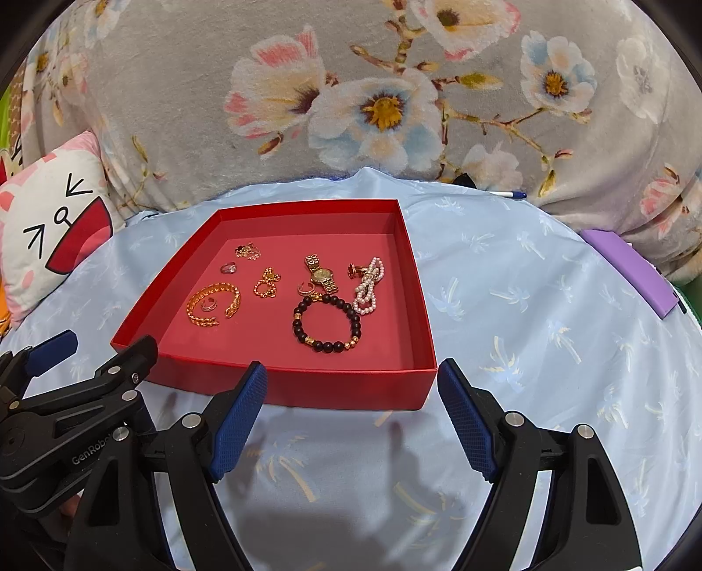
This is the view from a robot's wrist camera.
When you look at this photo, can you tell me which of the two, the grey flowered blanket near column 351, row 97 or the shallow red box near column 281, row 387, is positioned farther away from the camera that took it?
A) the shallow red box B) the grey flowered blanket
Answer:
B) the grey flowered blanket
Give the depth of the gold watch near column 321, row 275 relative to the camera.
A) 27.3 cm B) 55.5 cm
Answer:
A) 27.3 cm
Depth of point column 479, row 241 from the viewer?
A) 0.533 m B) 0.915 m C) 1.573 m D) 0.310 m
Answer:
D) 0.310 m
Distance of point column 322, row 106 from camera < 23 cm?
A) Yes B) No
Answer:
B) No
